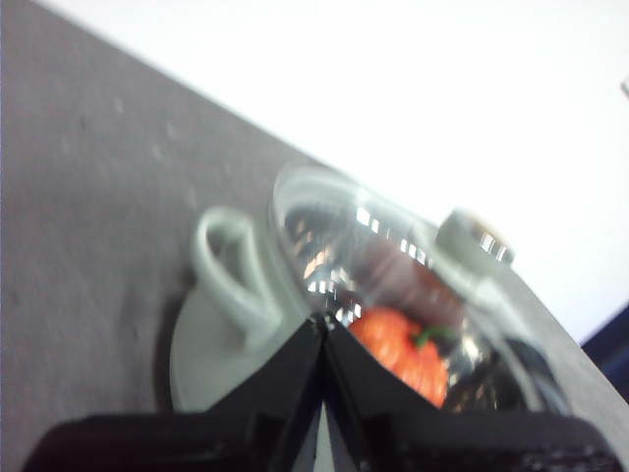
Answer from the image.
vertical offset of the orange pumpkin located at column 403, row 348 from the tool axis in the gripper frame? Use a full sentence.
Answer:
In gripper coordinates, the vertical delta from the gripper's pointing axis to the orange pumpkin located at column 403, row 348 is 10.1 centimeters down.
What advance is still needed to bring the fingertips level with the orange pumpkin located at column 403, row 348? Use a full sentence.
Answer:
Moving straight along its axis, the tool tip reaches the level of the orange pumpkin located at column 403, row 348 after 13.6 centimeters.
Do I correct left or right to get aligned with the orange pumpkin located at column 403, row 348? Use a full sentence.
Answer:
Relative to my fingers, the orange pumpkin located at column 403, row 348 is on my right.
